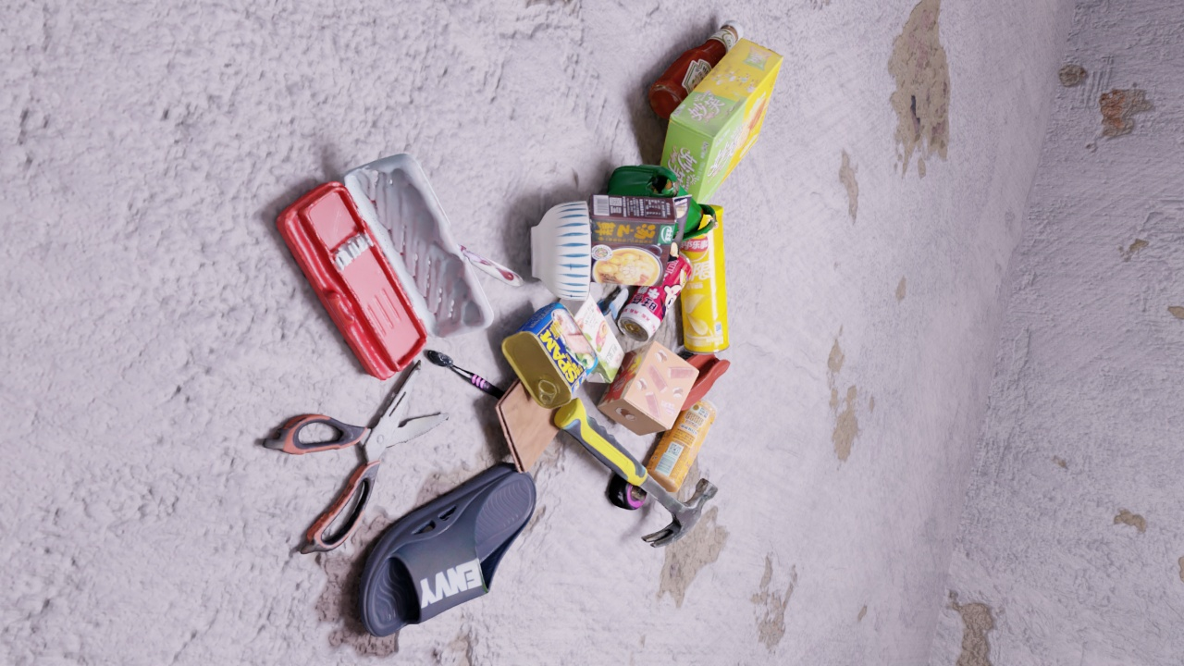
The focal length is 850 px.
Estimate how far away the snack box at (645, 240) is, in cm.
104.6
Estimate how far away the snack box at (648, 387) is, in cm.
113.8
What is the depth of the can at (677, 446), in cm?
127.5
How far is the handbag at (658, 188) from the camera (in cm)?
110.3
